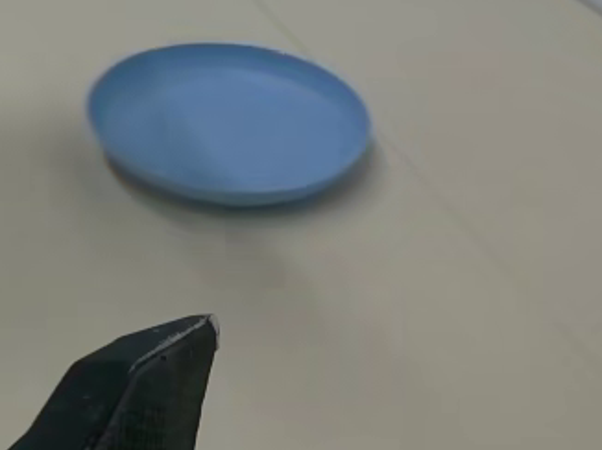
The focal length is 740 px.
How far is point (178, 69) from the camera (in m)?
0.54
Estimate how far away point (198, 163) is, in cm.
47.0
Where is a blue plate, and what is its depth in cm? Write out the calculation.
Location: (224, 124)
Endpoints: (93, 125), (370, 125)
Span in pixels = 370 − 93 = 277 px
True span ≈ 18.1 cm
Distance from the camera = focal length × true span / span in pixels = 740 × 18.1 / 277 = 48.4 cm
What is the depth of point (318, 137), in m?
0.52
